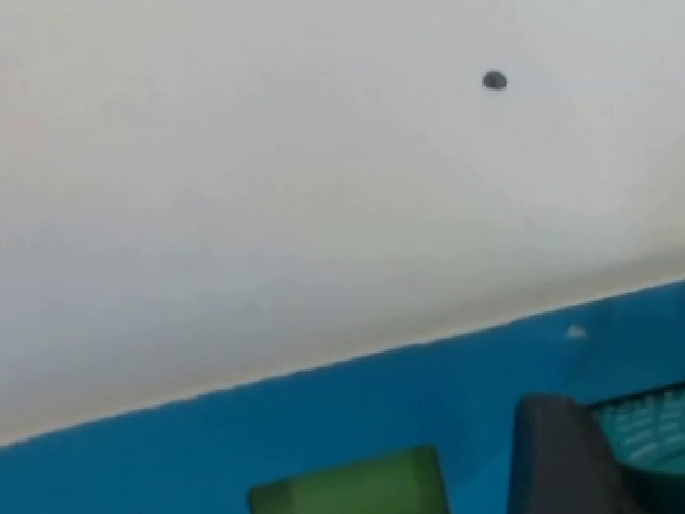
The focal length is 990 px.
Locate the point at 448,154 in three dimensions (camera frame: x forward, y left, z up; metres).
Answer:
(0.139, -0.015, 0.014)

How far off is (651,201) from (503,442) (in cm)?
4.1

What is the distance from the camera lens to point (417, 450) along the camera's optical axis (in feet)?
0.419

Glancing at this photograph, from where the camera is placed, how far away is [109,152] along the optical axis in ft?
0.443

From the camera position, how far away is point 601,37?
0.140 meters

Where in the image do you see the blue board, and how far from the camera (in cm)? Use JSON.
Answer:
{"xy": [158, 467], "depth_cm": 12.5}

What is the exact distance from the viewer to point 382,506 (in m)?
0.128

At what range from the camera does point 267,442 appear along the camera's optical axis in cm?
12.6

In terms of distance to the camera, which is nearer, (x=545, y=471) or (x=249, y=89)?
(x=545, y=471)

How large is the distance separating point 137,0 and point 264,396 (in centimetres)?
5.6

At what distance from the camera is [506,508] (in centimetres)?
12.8

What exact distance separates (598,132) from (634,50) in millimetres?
13

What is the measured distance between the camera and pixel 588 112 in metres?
0.140

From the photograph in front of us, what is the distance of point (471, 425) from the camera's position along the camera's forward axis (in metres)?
0.128

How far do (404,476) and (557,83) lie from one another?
58mm

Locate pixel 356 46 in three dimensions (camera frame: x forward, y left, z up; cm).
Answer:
(13.8, -0.2, 2.9)

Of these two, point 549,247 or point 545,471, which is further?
point 549,247
